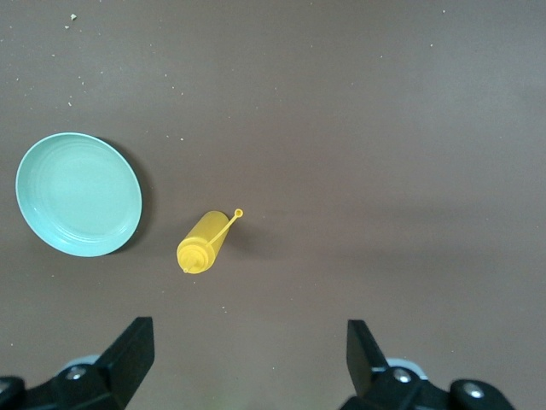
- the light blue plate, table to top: 22 millimetres
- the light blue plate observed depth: 533 millimetres
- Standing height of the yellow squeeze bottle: 158 millimetres
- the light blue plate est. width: 199 millimetres
